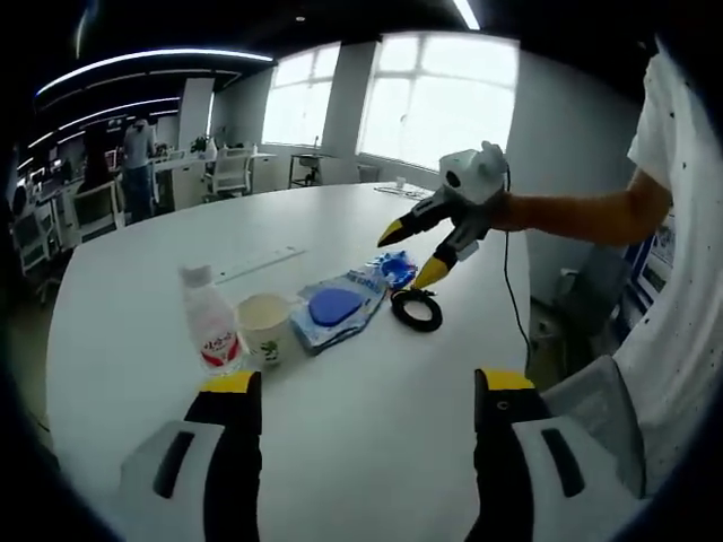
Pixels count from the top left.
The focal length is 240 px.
Is pixel [364, 401] or the blue-and-white packet at [336, 311] the nearer one?
Pixel [364, 401].
From this vantage point, how far off is the white power strip at [261, 263]?
About 51cm.
Which of the white table at [373, 429] and pixel [470, 143] is the camera farther from?
Pixel [470, 143].
Who is nearer to the camera, the paper cup at [264, 328] or pixel [487, 273]?
The paper cup at [264, 328].
In terms of distance from the camera, does pixel [365, 223] exceed pixel [211, 189]? (yes/no)
No.
Estimate the depth separation of pixel [400, 138] relative to pixel [517, 250].
About 148cm.
Between the white table at [373, 429] and the blue-and-white packet at [336, 311], how far is it?
About 21cm.
